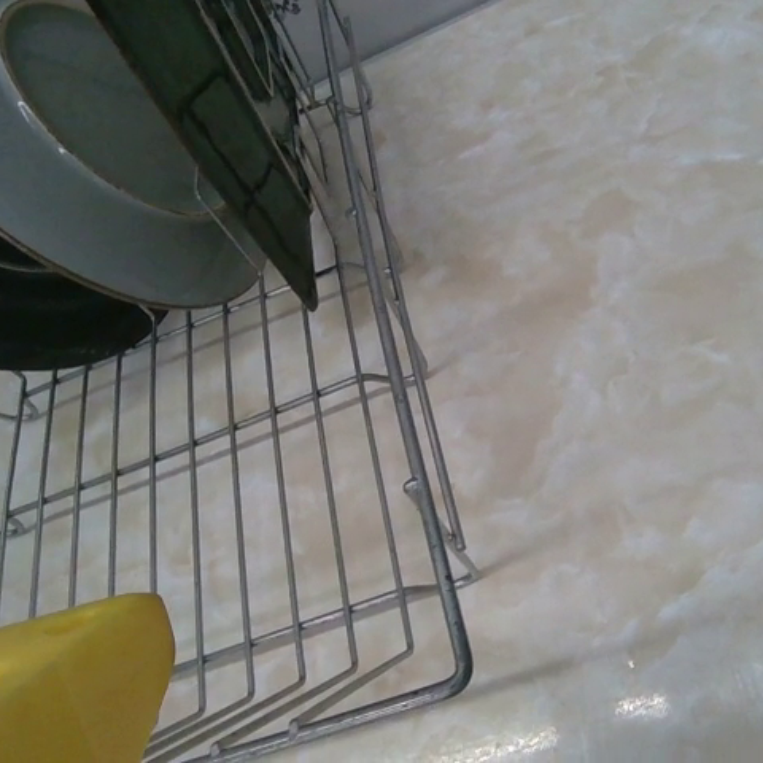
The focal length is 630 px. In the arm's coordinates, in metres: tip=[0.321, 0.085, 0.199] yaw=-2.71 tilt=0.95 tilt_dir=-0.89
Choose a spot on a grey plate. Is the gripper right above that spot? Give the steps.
Grey plate: pixel (80, 170)
Spot straight below the gripper: (623, 666)
Gap right in the image ≈ -0.208 m
Gap up in the image ≈ 0.207 m
Image right, in the arm's axes = (cos(yaw), sin(yaw)) = (cos(-2.71), sin(-2.71)) = (-0.908, -0.418)
Image up, in the arm's axes = (-sin(yaw), cos(yaw)) = (0.418, -0.908)
Move = gap right × image right + gap up × image up = -0.208 × (-0.908, -0.418) + 0.207 × (0.418, -0.908) = (0.275, -0.101) m
Goal = tip + move = (0.321, 0.085) + (0.275, -0.101) = (0.596, -0.016) m
Length of the move = √(0.275² + (-0.101)²) = 0.293 m
Lined up (within 0.02 m)? 0.293 ≥ 0.02, so no
